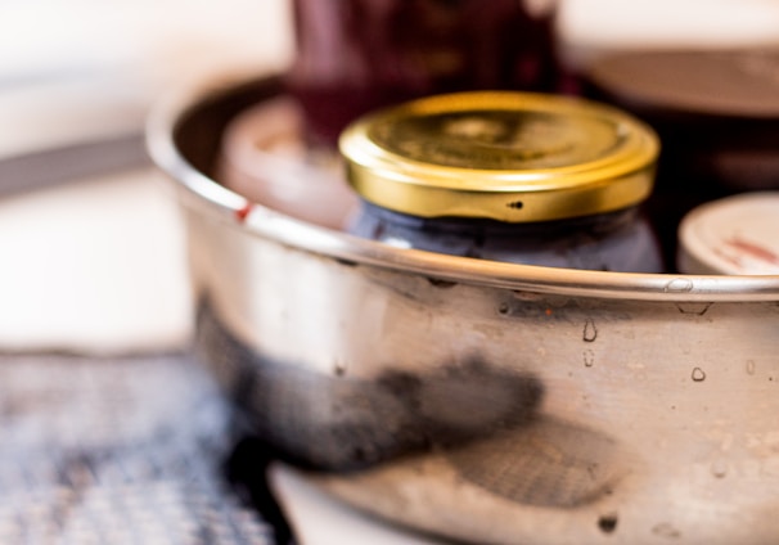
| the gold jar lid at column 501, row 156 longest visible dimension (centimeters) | 6.9 |
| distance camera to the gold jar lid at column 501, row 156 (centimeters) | 31.2 |
